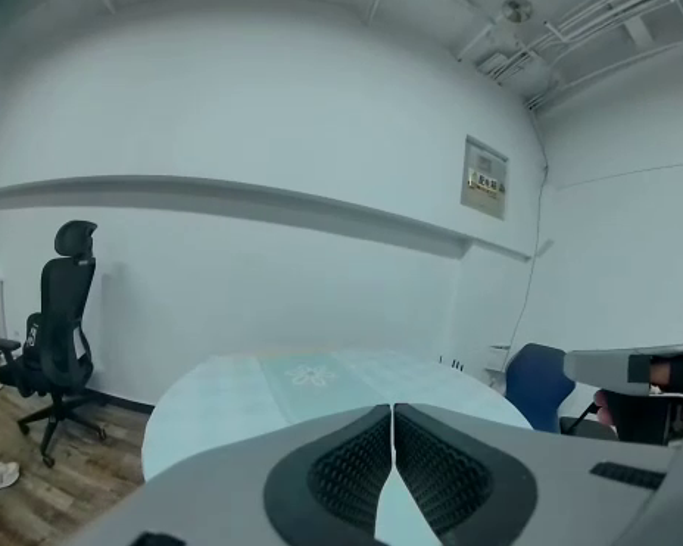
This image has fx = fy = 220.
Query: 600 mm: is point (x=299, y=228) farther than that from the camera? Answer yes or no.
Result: yes
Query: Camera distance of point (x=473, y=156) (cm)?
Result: 130.8
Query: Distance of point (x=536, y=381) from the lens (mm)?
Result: 873
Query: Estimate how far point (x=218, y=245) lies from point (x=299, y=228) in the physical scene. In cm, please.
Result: 45.4
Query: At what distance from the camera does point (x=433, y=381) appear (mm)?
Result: 652
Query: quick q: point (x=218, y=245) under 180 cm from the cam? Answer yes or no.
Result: yes
